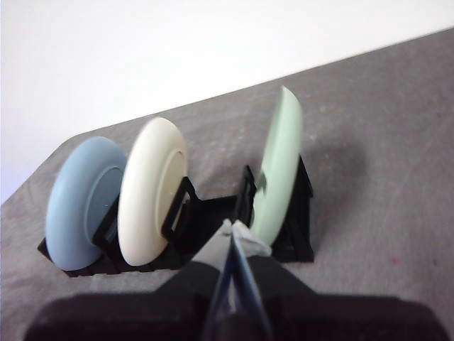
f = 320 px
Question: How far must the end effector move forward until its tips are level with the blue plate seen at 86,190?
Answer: I'd say 10.6 inches.

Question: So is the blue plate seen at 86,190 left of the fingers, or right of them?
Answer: Left!

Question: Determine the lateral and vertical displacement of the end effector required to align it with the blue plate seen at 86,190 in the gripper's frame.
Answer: Shift 7.6 inches to the left and 4.2 inches down.

